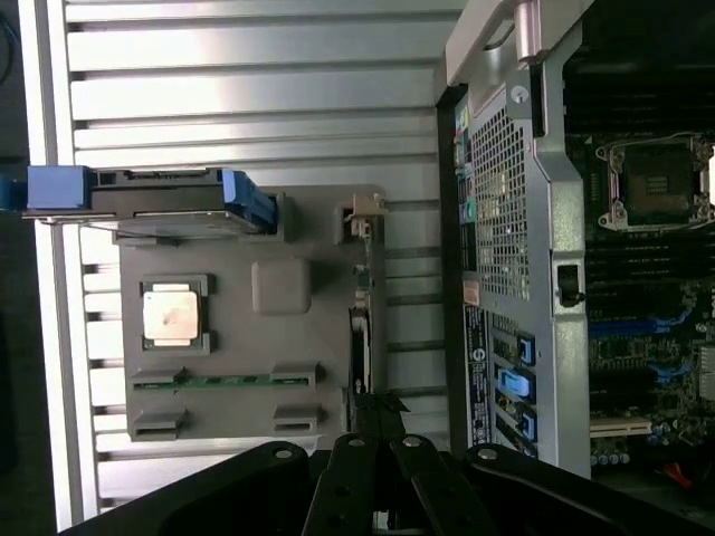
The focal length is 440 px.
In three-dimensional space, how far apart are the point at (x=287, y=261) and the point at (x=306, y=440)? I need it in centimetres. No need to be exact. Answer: 21
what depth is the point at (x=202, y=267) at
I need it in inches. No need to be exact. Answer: 14
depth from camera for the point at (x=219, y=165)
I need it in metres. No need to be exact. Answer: 0.37
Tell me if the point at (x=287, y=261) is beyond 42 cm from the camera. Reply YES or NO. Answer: NO
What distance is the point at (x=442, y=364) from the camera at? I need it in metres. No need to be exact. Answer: 0.38
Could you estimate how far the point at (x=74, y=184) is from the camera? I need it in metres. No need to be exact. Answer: 0.21
